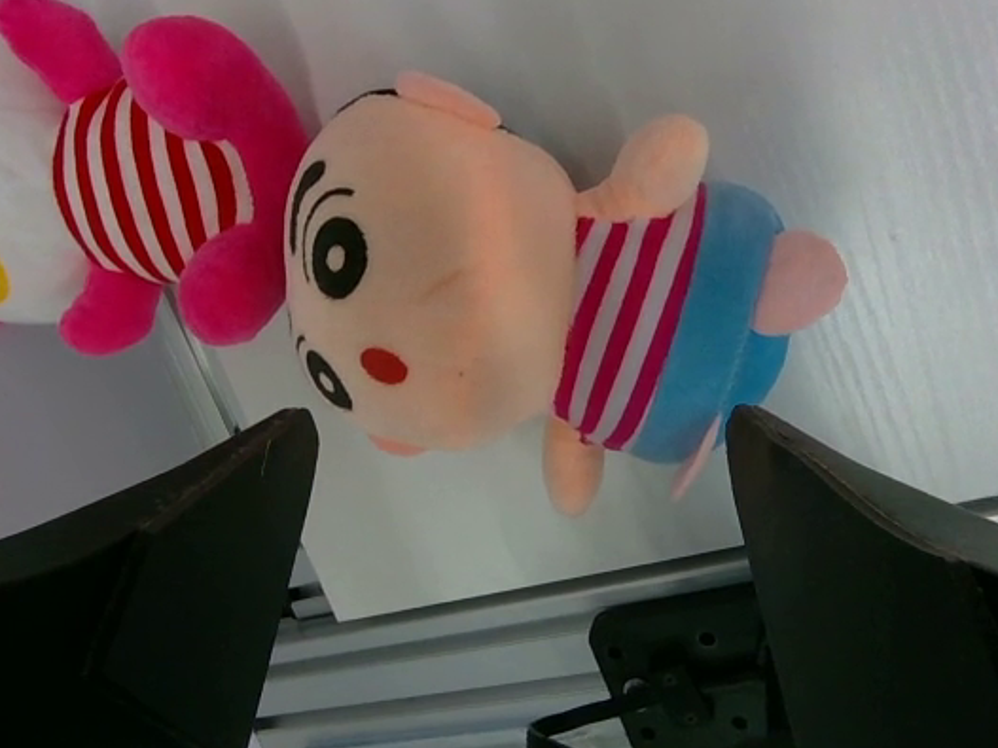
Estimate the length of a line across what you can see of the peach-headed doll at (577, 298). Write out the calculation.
True size ≈ 15.1 cm
Edges: (290, 201), (781, 367)
Apparent size = sqrt((781 - 290)^2 + (367 - 201)^2) = 518 px
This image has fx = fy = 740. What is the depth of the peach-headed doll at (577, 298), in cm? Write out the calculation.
Distance = focal length * true size / apparent size = 740 * 15.1 / 518 = 21.6 cm
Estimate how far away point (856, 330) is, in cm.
26.0
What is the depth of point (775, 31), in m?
0.24
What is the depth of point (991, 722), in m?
0.07
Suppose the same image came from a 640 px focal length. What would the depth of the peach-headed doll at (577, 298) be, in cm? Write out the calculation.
Distance = focal length * true size / apparent size = 640 * 15.1 / 518 = 18.7 cm
